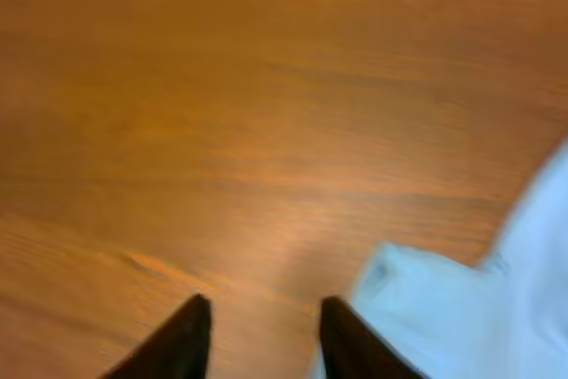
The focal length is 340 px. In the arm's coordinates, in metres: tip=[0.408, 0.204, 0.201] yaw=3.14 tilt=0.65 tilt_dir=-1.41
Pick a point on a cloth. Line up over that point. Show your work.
Cloth: pixel (497, 320)
Going straight down, the gripper lands at: (294, 277)
Error right in the image: about 0.161 m
Error up in the image: about -0.031 m
Image right, in the arm's axes = (cos(yaw), sin(yaw)) = (cos(3.14), sin(3.14)) = (-1.000, 0.002)
Image up, in the arm's axes = (-sin(yaw), cos(yaw)) = (-0.002, -1.000)
Move = error right * image right + error up * image up = 0.161 * (-1.000, 0.002) + (-0.031) * (-0.002, -1.000) = (-0.161, 0.031) m
Target = tip + move = (0.408, 0.204) + (-0.161, 0.031) = (0.247, 0.235) m
Length of the move = sqrt((-0.161)^2 + 0.031^2) = 0.164 m
Already lined up (within 0.02 m)? 0.164 >= 0.02, so no
